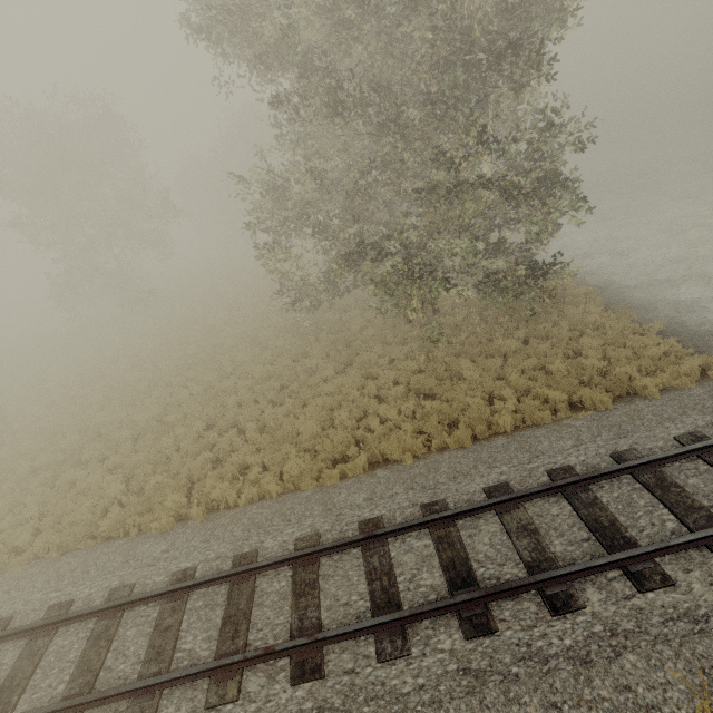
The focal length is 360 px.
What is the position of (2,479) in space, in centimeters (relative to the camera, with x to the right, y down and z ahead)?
(-1340, 466, 1351)

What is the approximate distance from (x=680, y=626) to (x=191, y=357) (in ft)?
66.2

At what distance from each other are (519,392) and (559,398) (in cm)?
124

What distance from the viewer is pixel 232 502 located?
959 cm

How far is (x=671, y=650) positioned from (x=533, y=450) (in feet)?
12.9

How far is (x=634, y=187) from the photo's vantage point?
28.6 meters

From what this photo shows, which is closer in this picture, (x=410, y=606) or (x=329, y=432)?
(x=410, y=606)

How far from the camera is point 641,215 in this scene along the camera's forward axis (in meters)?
22.9

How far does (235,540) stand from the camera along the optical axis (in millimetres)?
8195

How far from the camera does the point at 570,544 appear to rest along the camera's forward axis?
6328 millimetres

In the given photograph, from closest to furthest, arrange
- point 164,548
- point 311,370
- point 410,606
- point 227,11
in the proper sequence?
point 410,606
point 164,548
point 227,11
point 311,370

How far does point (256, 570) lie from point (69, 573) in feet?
17.0

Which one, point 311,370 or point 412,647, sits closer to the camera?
point 412,647

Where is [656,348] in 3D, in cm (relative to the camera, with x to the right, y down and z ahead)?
(880, -24, 1045)

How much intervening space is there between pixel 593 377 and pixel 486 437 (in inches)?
160

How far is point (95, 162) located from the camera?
26.0 m

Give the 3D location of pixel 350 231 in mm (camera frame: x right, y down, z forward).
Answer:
(-211, -4318, 12281)

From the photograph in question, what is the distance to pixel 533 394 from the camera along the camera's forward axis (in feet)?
34.9

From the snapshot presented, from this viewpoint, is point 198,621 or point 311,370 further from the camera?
point 311,370

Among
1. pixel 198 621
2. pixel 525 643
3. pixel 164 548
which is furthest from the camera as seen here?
pixel 164 548

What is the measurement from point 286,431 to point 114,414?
923 centimetres

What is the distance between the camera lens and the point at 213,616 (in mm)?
6758
